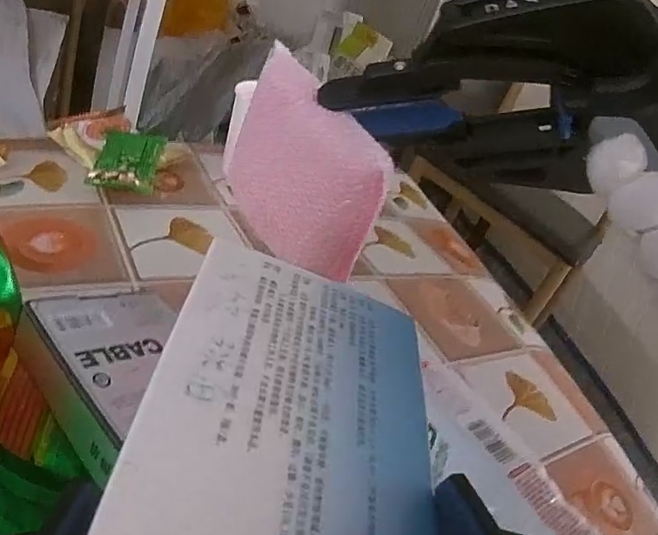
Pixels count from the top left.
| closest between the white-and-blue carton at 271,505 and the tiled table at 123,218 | The white-and-blue carton. |
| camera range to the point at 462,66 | 20.4 cm. |
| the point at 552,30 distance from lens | 17.9 cm. |
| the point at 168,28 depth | 154.6 cm. |
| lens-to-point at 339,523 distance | 10.0 cm. |
